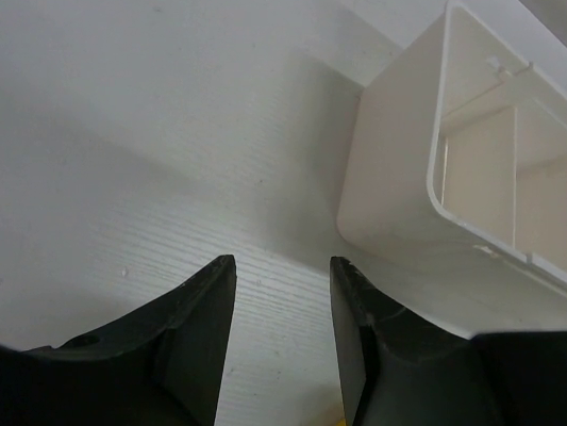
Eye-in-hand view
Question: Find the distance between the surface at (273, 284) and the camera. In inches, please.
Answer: Somewhere near 9.6 in.

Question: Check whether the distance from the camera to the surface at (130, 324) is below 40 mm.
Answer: No

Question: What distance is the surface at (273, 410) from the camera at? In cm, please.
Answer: Maybe 22.6 cm.

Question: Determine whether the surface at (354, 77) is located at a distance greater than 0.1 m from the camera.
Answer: Yes

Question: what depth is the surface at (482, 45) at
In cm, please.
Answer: The depth is 26.0 cm.

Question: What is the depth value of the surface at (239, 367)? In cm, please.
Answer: The depth is 22.2 cm.

